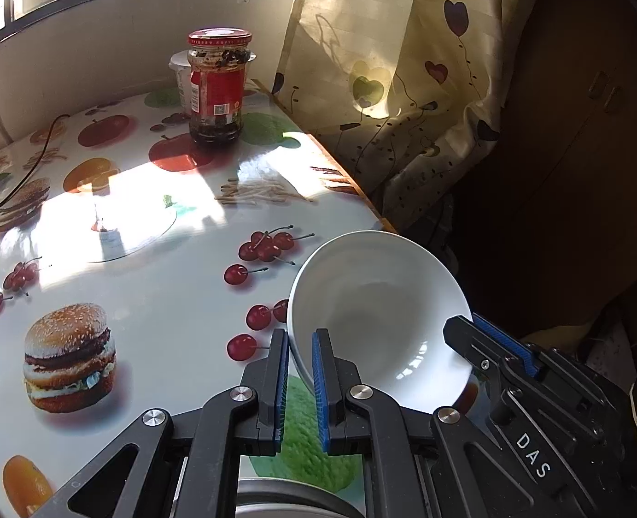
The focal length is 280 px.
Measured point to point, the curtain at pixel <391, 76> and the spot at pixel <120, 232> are 15.8 in apart.
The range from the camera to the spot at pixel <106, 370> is 5.6 in.
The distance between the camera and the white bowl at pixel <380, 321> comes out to 6.7 in.
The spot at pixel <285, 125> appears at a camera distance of 13.8 in.
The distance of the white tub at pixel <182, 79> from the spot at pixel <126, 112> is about 4.8 in.
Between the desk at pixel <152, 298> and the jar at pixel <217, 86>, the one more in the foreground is the desk.
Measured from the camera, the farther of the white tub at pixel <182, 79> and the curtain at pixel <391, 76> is the curtain.
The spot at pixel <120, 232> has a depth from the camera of 8.0 in.
